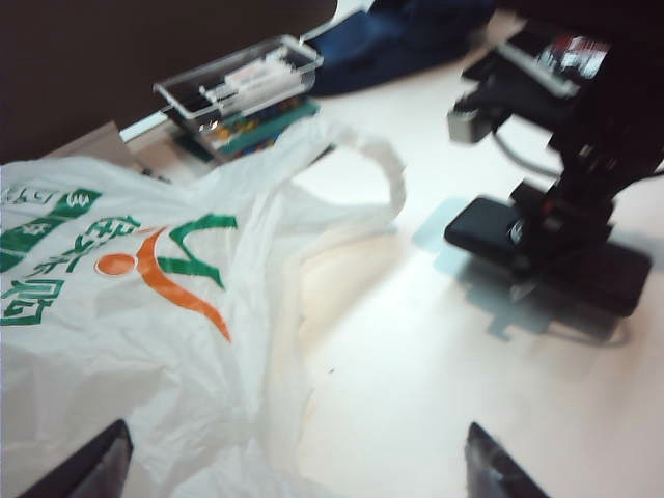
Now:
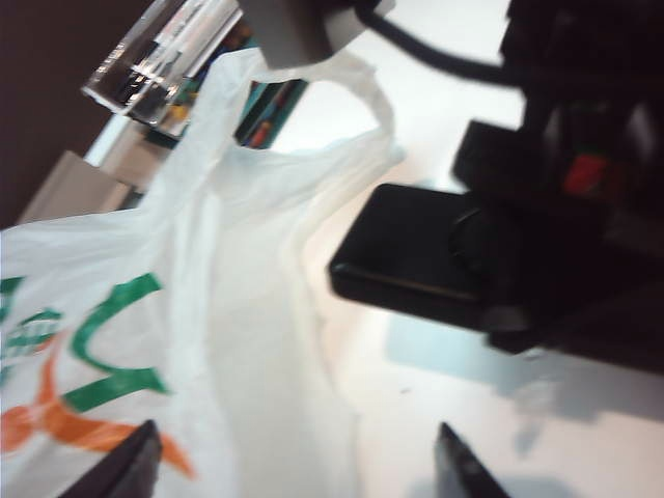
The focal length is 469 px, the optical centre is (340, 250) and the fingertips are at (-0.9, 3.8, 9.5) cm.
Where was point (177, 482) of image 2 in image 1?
[220, 338]
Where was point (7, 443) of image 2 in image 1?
[113, 270]
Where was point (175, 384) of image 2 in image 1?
[229, 285]
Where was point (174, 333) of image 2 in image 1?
[237, 257]
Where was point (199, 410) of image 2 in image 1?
[243, 305]
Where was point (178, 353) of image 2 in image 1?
[237, 269]
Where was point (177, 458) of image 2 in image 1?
[222, 325]
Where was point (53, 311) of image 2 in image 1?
[133, 220]
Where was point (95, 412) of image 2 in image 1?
[174, 276]
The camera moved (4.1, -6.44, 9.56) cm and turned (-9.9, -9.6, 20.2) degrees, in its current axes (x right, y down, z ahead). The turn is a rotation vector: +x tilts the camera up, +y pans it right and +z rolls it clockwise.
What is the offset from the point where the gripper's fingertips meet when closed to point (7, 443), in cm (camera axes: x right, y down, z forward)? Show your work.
Match in image 1: (113, 270)
Lens distortion: small
Without the rotation = (113, 270) rotated by (9.9, 9.6, -20.2) degrees = (209, 251)
Disparity in x = 209 − 7 = 202 px
Pixels from centre = 209 − 340 = -131 px
Depth = (focal length × move right − pixels from centre × move ahead) ÷ disparity = (469 × 4.1 − (-131) × 9.56) ÷ 202 = (1922.9 − (-1252.36)) ÷ 202 = 3175.26 ÷ 202 = 15.7 cm
Right of the camera = (x − centre x) × depth ÷ focal length = (7 − 340) × 15.7 ÷ 469 = -11.1 cm
Down from the camera = (y − centre y) × depth ÷ focal length = (443 − 250) × 15.7 ÷ 469 = 6.5 cm
Offset = (right, down, depth) − fingertips = (-11.1, 6.5, 15.7) − (-0.9, 3.8, 9.5) = (-10.2, 2.7, 6.2) cm
Between the fingers? no
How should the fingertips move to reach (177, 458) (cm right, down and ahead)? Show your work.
Match in image 1: (222, 325)
Lens distortion: small
Without the rotation = (222, 325) rotated by (9.9, 9.6, -20.2) degrees = (321, 265)
Disparity in y = 265 − 458 = -193 px
Pixels from centre = 265 − 250 = 15 px
Depth = (focal length × move down − pixels from centre × move ahead) ÷ disparity = (469 × (-6.44) − 15 × 9.56) ÷ (-193) = (-3020.36 − 143.4) ÷ (-193) = -3163.76 ÷ (-193) = 16.4 cm
Right of the camera = (x − centre x) × depth ÷ focal length = (177 − 340) × 16.4 ÷ 469 = -5.7 cm
Down from the camera = (y − centre y) × depth ÷ focal length = (458 − 250) × 16.4 ÷ 469 = 7.3 cm
Offset = (right, down, depth) − fingertips = (-5.7, 7.3, 16.4) − (-0.9, 3.8, 9.5) = (-4.8, 3.5, 6.9) cm
Between the fingers? no
